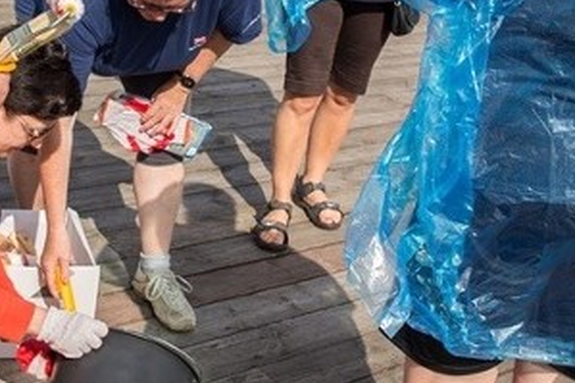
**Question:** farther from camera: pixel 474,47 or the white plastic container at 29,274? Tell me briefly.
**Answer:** It's the white plastic container at 29,274.

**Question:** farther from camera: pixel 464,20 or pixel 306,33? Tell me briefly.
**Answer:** It's pixel 306,33.

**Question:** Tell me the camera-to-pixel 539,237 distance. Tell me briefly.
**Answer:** About 1.81 metres from the camera.

